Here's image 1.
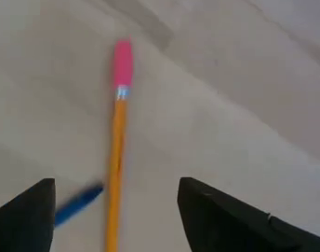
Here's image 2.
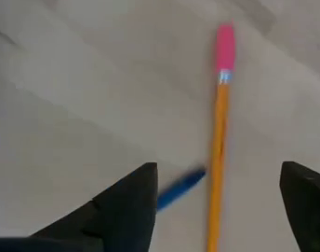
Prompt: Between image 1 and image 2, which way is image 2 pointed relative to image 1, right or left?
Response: left

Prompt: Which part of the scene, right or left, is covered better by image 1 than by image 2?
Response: right

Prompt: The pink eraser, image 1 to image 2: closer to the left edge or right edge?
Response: right edge

